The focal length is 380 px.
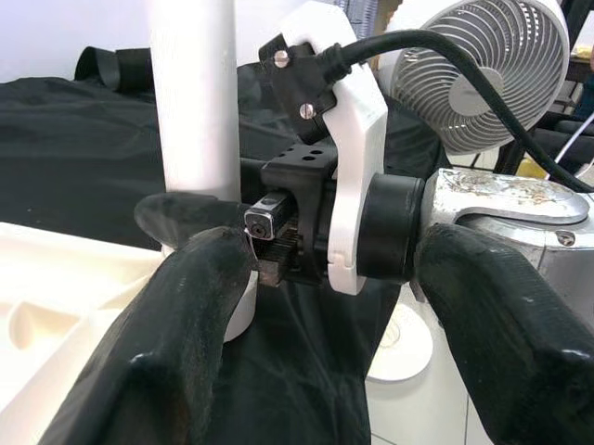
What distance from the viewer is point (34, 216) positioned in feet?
0.90

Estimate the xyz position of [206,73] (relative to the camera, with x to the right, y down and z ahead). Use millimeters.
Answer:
(-38, -60, 151)

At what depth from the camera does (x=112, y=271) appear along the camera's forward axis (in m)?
0.21

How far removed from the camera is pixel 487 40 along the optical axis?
0.46 m

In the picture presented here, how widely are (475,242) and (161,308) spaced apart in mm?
62

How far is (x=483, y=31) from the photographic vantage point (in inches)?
17.96

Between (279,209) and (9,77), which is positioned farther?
(9,77)

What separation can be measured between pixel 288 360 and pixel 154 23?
166mm

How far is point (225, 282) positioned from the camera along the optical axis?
8.2 cm

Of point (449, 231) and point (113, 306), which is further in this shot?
point (113, 306)

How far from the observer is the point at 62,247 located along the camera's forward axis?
212mm

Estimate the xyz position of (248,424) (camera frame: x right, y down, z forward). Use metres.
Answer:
(-0.024, 0.091, 0.169)

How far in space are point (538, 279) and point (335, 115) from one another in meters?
0.08

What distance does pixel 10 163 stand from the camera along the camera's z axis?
0.34 m

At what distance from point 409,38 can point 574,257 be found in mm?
91

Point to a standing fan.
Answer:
(485,69)

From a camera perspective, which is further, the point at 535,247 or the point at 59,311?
the point at 59,311

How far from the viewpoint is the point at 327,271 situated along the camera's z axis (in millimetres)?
154
